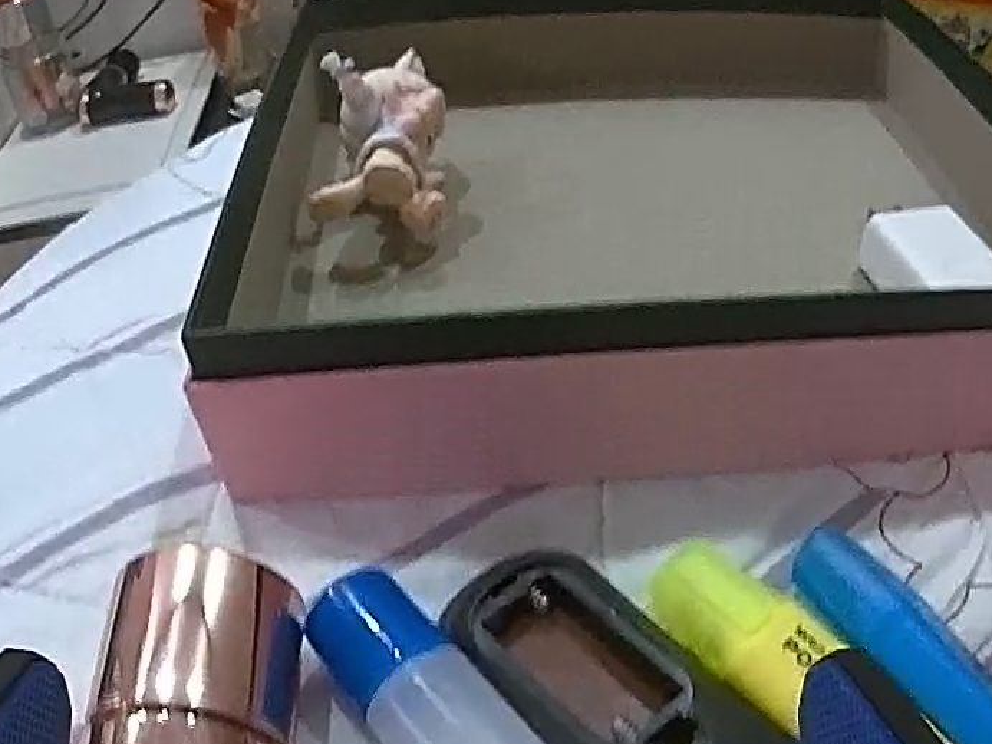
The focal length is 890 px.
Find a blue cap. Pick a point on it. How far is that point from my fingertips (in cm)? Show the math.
Where the fingertips would meet: at (425, 631), depth ≈ 13.1 cm
Blue cap: at (363, 625), depth ≈ 18.2 cm
Forward = object depth - fingertip depth = 18.2 - 13.1 = 5.1 cm
Right of the fingertips ≈ -1.3 cm
Down from the fingertips ≈ 1.2 cm
Total distance = sqrt(forward^2 + right^2 + down^2) = sqrt(5.1^2 + (-1.3)^2 + 1.2^2) = 5.4 cm
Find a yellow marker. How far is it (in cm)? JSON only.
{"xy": [747, 632], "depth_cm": 18.4}
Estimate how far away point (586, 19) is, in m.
0.365
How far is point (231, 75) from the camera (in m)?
1.101
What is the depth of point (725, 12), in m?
0.359
